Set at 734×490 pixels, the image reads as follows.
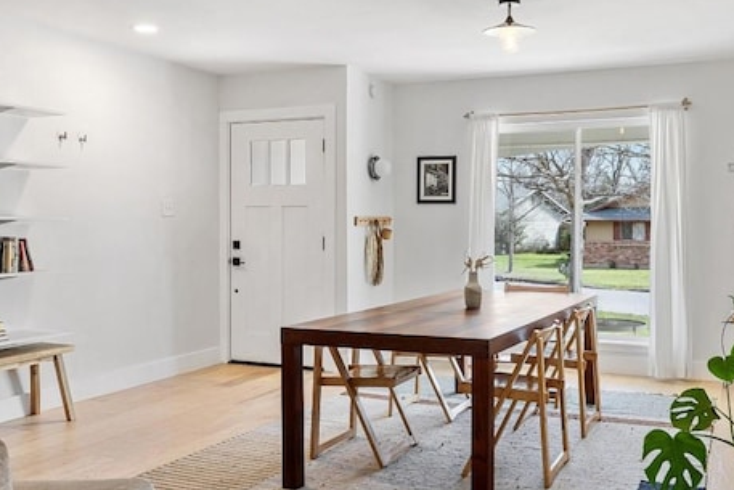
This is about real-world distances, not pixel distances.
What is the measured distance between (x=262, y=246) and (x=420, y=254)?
1310mm

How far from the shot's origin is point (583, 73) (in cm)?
585

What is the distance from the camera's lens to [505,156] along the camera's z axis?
6.25m

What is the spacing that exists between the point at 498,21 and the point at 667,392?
2677 mm

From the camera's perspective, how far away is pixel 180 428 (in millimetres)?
4316

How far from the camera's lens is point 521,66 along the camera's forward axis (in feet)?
18.8

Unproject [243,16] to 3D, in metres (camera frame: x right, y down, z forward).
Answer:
(-0.70, -1.30, 4.42)

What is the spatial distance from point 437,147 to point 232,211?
1.76 metres

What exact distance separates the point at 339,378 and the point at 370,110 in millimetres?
3147

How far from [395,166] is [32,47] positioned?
9.61 feet

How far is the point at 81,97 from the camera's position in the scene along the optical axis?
5033mm

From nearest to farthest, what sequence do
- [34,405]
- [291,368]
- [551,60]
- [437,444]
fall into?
[291,368] < [437,444] < [34,405] < [551,60]

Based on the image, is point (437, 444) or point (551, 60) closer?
point (437, 444)

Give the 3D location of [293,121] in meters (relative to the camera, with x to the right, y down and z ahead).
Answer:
(-0.57, -0.96, 6.00)

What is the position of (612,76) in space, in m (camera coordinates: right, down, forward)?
(1.86, -1.28, 5.75)

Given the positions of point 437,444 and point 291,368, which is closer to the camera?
point 291,368

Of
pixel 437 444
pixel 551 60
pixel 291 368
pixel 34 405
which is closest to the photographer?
pixel 291 368

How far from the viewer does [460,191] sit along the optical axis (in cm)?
632

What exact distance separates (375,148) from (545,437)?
11.5ft

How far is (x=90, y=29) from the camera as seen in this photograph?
4797 millimetres

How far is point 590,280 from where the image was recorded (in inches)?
236

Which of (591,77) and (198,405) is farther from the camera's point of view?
(591,77)

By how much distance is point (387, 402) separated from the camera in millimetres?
4830
